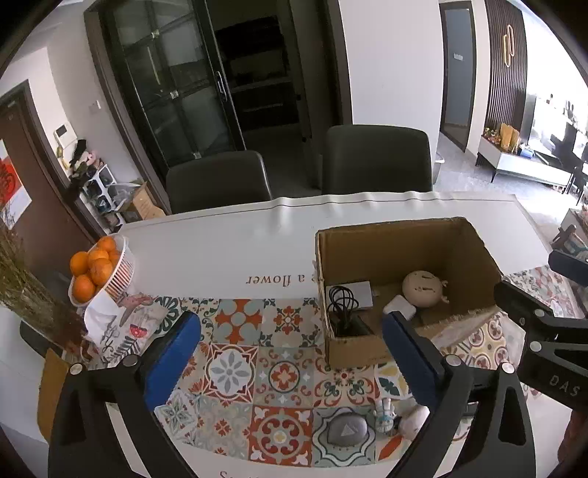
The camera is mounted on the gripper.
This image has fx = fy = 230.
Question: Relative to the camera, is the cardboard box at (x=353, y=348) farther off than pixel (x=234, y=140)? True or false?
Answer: False

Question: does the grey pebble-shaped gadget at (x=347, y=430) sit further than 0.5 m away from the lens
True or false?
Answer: False

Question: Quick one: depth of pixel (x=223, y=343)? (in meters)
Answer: I'd estimate 0.370 m.

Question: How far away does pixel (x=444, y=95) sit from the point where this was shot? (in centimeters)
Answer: The camera is 224.4 cm from pixel (x=444, y=95).

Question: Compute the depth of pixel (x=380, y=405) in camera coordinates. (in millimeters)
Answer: That's 249 mm.

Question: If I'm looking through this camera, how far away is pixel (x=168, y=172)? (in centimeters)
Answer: It's roughly 67.4 cm from the lens.

